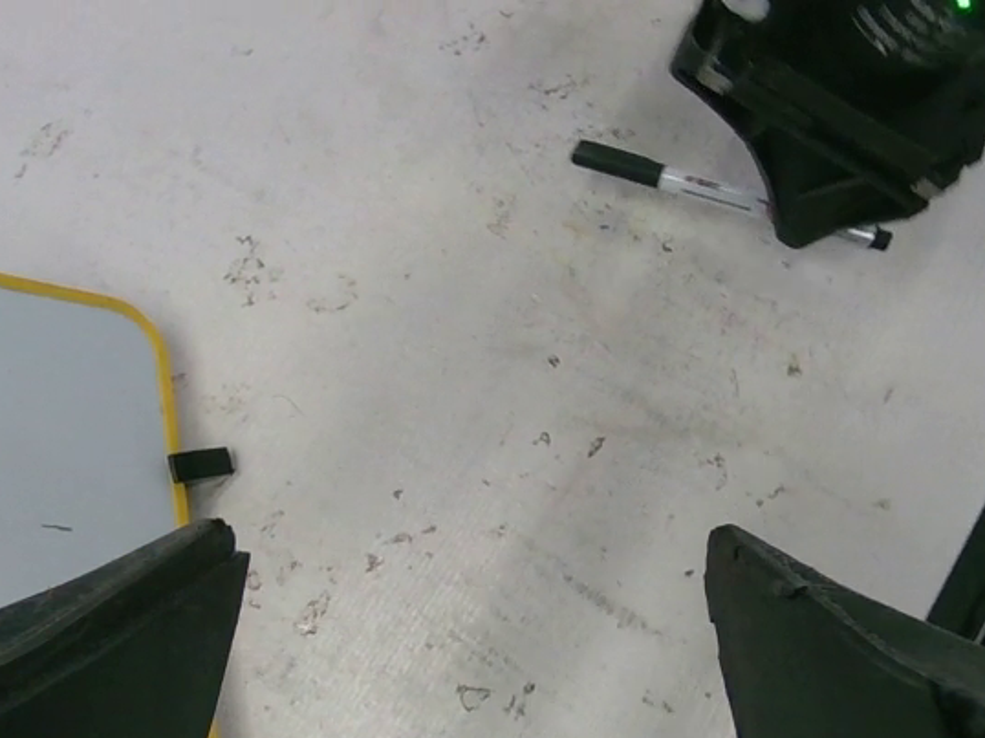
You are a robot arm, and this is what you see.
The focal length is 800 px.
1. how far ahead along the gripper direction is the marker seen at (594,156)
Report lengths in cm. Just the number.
26.9
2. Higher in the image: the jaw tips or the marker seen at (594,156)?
The marker seen at (594,156)
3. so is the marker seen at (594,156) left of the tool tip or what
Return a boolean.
False
